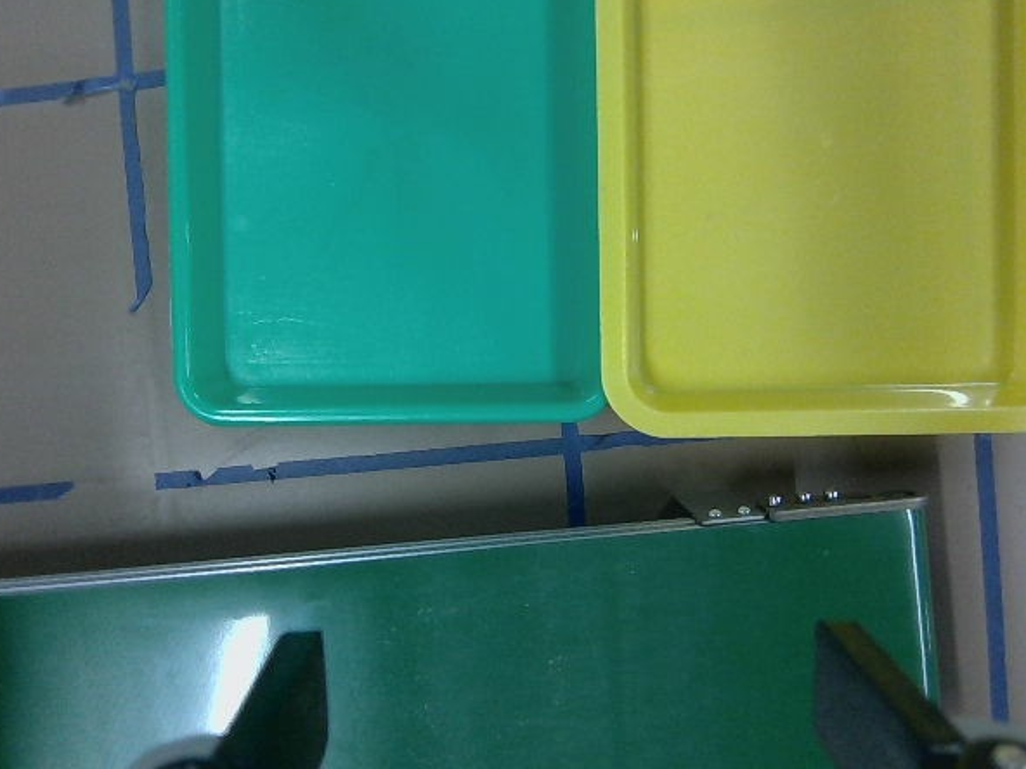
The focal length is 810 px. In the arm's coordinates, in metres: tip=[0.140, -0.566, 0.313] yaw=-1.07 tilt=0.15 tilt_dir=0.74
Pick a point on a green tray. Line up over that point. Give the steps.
Green tray: at (383, 103)
Going straight down, the gripper lands at: (547, 470)
Gap right in the picture ~ -0.090 m
Gap up in the picture ~ 0.216 m
Picture right, in the arm's axes = (cos(yaw), sin(yaw)) = (cos(-1.07), sin(-1.07)) = (0.480, -0.877)
Picture up, in the arm's axes = (-sin(yaw), cos(yaw)) = (0.877, 0.480)
Move = gap right * picture right + gap up * picture up = -0.090 * (0.480, -0.877) + 0.216 * (0.877, 0.480) = (0.146, 0.183) m
New position = tip + move = (0.140, -0.566) + (0.146, 0.183) = (0.286, -0.383) m
Distance to move = sqrt(0.146**2 + 0.183**2) = 0.234 m
Lined up already (within 0.02 m)? 0.234 >= 0.02, so no
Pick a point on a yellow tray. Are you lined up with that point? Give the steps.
Yellow tray: at (825, 109)
Going straight down, the gripper lands at: (547, 470)
Gap right in the picture ~ 0.162 m
Gap up in the picture ~ 0.204 m
Picture right, in the arm's axes = (cos(yaw), sin(yaw)) = (cos(-1.07), sin(-1.07)) = (0.480, -0.877)
Picture up, in the arm's axes = (-sin(yaw), cos(yaw)) = (0.877, 0.480)
Move = gap right * picture right + gap up * picture up = 0.162 * (0.480, -0.877) + 0.204 * (0.877, 0.480) = (0.257, -0.044) m
New position = tip + move = (0.140, -0.566) + (0.257, -0.044) = (0.397, -0.610) m
Distance to move = sqrt(0.257**2 + (-0.044)**2) = 0.261 m
Lined up (within 0.02 m)? 0.261 >= 0.02, so no
